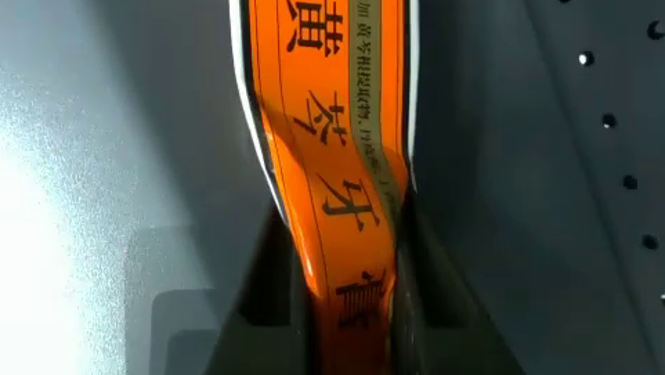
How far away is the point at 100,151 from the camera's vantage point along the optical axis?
14.1 centimetres

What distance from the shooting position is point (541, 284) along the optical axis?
181 mm

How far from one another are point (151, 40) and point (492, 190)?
13.4 cm

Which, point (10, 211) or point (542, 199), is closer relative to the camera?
point (10, 211)

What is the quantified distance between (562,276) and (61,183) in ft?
0.613

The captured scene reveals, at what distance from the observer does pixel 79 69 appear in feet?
0.460

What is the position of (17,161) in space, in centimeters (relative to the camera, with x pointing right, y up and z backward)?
(-9.8, 0.8, -13.4)

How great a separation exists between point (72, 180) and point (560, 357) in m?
0.192

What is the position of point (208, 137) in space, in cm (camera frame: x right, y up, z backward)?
(-4.1, 1.6, -14.8)

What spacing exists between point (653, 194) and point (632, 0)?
2.70 inches

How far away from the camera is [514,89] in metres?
0.181

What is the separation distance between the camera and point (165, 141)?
145 mm

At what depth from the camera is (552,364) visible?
180mm

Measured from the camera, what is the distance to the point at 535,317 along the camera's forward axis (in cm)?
17.9

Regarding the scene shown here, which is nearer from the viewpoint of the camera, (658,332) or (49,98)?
(49,98)

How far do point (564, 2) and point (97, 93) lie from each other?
0.169 m

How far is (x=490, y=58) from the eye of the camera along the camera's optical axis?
0.179m

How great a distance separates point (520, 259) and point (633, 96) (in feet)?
0.229

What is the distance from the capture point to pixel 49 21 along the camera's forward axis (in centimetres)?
13.8

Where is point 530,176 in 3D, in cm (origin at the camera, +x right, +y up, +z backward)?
(7.7, 0.4, -18.2)
